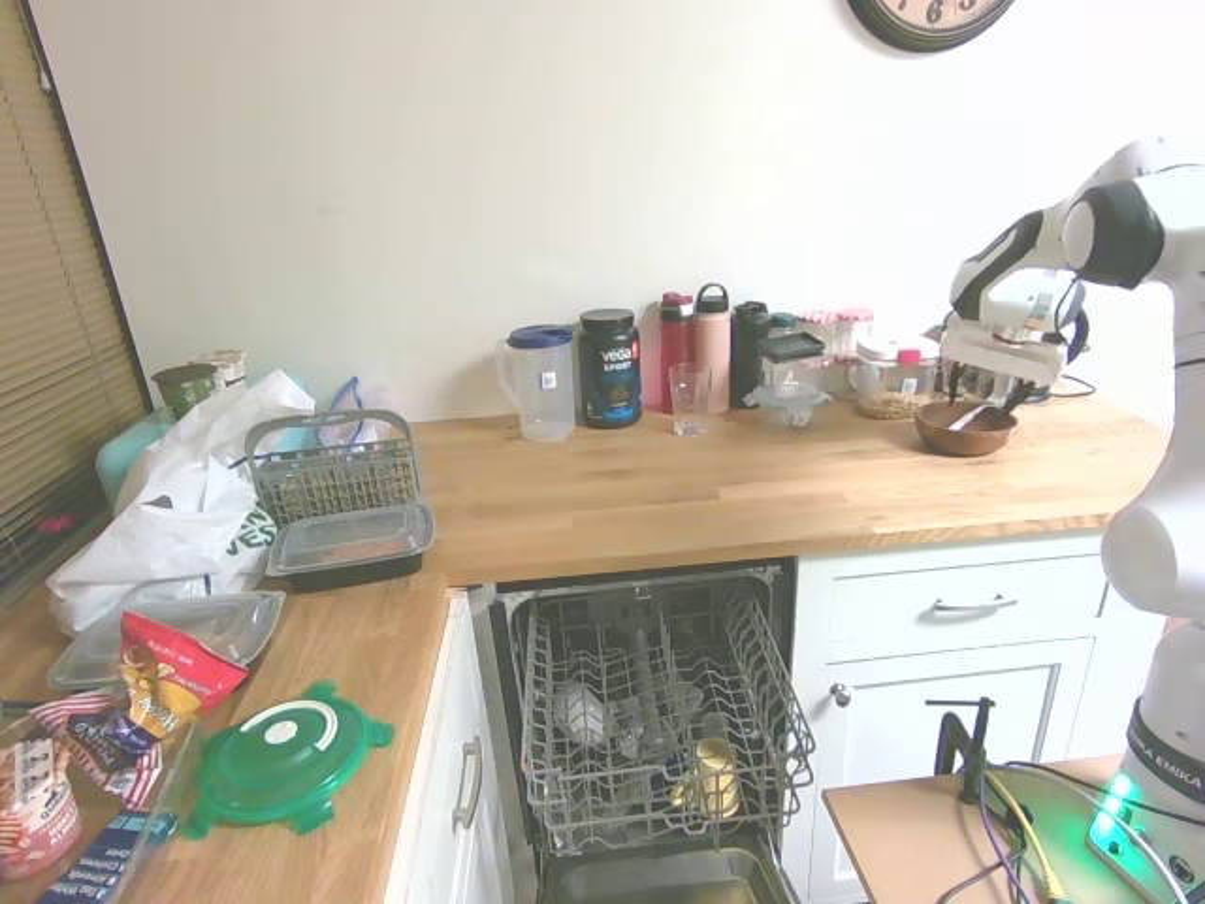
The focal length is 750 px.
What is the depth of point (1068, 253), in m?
0.912
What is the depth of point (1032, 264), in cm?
96.7
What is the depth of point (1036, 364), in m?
1.251
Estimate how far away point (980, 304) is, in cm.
110.8
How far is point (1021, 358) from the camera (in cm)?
125.7
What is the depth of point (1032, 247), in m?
0.949
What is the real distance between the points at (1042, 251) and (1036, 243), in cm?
1.2
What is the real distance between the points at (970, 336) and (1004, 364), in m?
0.075
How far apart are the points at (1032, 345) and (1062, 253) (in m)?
0.345
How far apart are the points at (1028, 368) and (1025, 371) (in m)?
0.009
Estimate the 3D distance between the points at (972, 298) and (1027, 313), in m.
0.081
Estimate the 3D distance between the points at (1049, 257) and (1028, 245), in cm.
2.9
